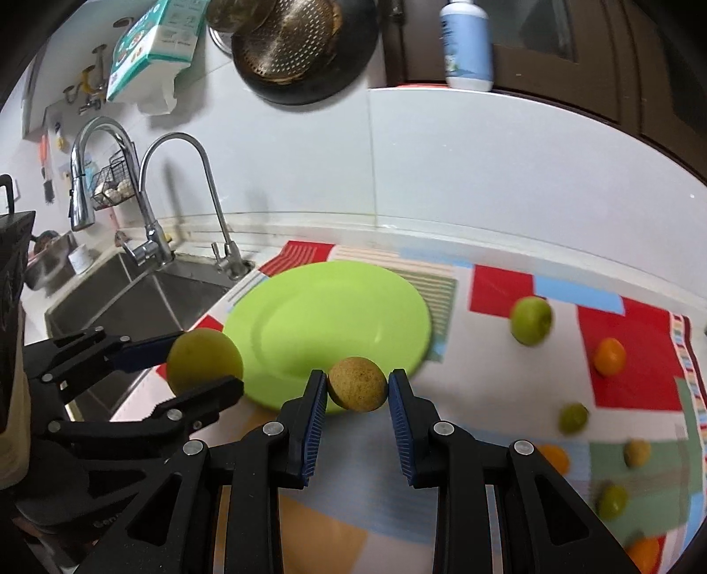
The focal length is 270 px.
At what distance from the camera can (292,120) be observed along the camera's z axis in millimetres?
329

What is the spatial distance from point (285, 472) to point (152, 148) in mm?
364

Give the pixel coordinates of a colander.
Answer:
[291,39]

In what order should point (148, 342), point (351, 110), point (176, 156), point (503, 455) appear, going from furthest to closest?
point (176, 156)
point (351, 110)
point (148, 342)
point (503, 455)

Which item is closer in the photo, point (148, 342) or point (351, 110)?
point (148, 342)

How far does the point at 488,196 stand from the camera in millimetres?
305

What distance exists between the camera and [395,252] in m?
0.379

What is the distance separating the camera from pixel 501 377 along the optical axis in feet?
0.729

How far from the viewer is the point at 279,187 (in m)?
0.414

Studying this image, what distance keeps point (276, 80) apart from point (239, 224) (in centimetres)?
29.5

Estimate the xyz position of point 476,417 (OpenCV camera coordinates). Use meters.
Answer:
(0.098, 0.094, 0.195)

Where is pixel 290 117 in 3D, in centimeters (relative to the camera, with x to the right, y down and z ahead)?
(-9.8, -27.4, 32.6)

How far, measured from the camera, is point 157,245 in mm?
489

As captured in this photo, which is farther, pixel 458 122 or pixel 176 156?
pixel 176 156

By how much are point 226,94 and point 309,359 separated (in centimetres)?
45.1

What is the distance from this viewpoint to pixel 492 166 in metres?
0.277

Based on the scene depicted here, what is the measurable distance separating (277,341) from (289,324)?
2.6 centimetres

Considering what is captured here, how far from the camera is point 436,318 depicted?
0.957 ft
